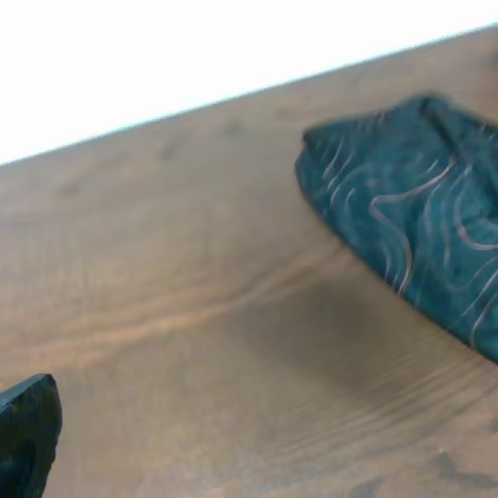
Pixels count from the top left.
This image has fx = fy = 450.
Which way must you shift to be aligned with the dark cloth located at (422, 177): left or right? Tell me briefly.
Hmm, right.
tcp to the dark cloth located at (422, 177) along the approach axis, how far
Round it. Tell me briefly.
Roughly 15 inches ahead of the tips.
